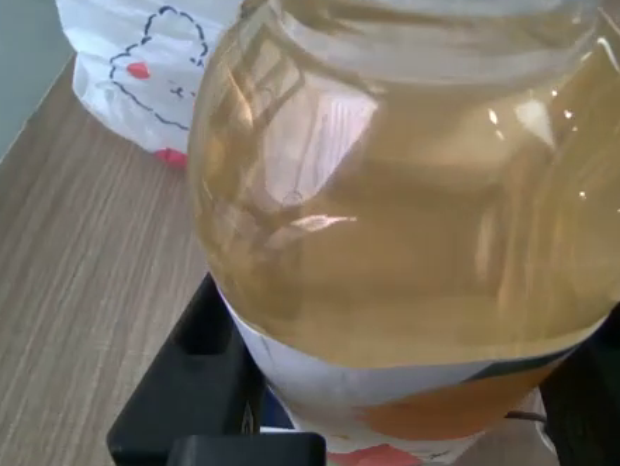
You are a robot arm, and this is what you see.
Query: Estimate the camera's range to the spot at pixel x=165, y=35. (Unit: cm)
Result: Maybe 25.6 centimeters.
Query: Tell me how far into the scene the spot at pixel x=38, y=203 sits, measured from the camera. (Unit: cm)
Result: Its depth is about 26.8 centimeters.
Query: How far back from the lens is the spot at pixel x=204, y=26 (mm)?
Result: Close to 249 millimeters.
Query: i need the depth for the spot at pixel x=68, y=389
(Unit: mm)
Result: About 216 millimeters from the camera.
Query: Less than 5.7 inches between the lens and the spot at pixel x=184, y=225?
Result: no
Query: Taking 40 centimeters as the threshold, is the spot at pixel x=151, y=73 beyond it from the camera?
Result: no
